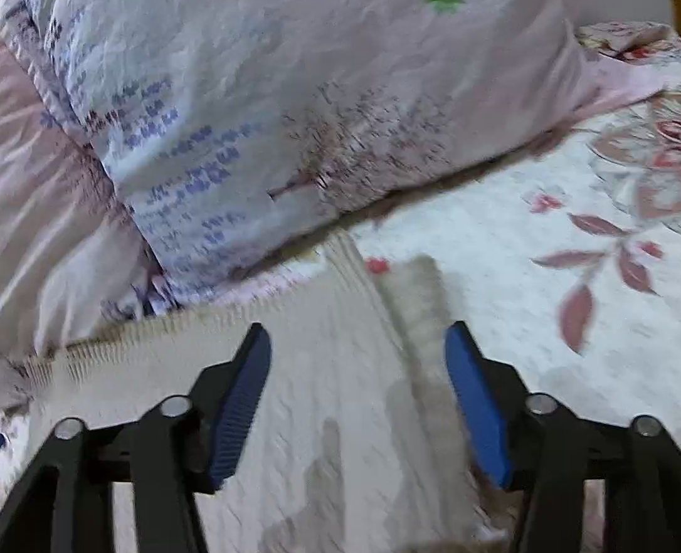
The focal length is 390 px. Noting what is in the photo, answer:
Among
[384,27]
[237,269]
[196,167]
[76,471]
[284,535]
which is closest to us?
[76,471]

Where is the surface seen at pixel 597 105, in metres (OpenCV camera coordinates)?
(0.199, -0.128, 0.228)

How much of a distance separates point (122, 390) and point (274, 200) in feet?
0.737

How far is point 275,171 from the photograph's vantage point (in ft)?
0.844

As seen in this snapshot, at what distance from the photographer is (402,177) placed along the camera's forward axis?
259mm

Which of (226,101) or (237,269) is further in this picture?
(237,269)

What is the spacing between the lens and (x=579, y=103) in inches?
9.07

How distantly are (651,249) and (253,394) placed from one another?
0.203m

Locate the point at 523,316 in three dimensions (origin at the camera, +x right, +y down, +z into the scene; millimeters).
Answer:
(93, 22, 182)

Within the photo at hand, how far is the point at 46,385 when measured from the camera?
1.213 feet

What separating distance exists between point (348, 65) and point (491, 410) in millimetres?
202

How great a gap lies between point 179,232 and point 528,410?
0.934 feet

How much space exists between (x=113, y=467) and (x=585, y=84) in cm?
34.9

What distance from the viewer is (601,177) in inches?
7.92

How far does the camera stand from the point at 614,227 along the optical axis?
0.178 m

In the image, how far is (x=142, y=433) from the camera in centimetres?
7.1

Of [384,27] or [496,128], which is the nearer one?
[384,27]

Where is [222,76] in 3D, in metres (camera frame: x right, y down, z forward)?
(-0.076, -0.123, 0.210)

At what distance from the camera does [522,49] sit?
194 mm

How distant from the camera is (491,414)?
0.079 meters

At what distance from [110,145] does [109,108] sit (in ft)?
0.120

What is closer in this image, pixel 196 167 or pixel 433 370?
pixel 433 370

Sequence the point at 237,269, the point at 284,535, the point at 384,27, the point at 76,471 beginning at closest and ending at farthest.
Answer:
the point at 76,471, the point at 284,535, the point at 384,27, the point at 237,269
